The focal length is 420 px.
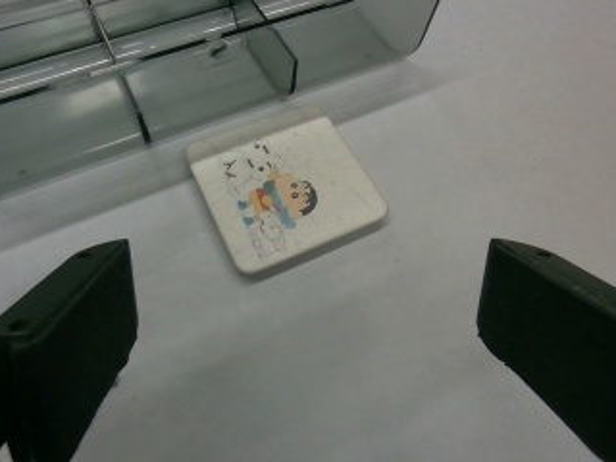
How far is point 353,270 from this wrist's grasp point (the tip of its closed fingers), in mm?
33

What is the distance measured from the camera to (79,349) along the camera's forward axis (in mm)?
64

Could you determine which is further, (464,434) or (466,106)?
(466,106)

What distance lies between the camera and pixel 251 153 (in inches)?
6.27

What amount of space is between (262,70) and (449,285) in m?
0.099

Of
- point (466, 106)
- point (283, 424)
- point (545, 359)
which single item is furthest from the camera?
point (466, 106)

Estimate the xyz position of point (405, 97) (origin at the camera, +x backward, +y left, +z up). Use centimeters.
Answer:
(-18.3, -4.1, 5.8)

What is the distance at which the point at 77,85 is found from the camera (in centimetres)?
11.2

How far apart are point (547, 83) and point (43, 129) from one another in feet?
0.678

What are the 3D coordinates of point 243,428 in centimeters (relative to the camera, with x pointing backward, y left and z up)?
(-11.6, 1.8, -5.6)

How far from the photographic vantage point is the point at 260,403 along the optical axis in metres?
0.120

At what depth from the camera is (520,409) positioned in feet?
0.419

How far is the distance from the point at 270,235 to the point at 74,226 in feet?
0.224

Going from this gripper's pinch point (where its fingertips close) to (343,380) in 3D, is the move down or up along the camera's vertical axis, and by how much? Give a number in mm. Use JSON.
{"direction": "down", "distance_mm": 38}

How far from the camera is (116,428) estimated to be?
0.112 meters

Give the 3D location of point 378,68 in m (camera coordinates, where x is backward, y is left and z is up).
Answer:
(-0.184, -0.030, 0.071)

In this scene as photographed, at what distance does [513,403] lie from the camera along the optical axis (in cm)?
12.8

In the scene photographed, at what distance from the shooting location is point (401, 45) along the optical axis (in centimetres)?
17.5

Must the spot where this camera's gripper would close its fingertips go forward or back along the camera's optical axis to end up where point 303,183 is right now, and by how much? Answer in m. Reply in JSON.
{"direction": "forward", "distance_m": 0.043}

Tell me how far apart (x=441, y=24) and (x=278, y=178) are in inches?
4.92

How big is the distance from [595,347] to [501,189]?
0.353 feet

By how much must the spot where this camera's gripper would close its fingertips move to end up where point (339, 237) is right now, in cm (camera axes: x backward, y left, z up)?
(-3.4, -1.0, 0.4)

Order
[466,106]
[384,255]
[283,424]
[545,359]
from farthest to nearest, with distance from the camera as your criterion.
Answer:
[466,106], [384,255], [283,424], [545,359]

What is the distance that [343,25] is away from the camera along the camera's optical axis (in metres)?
0.147

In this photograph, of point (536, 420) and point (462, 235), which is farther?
point (462, 235)

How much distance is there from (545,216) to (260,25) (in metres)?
0.122

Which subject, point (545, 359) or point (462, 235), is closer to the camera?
point (545, 359)
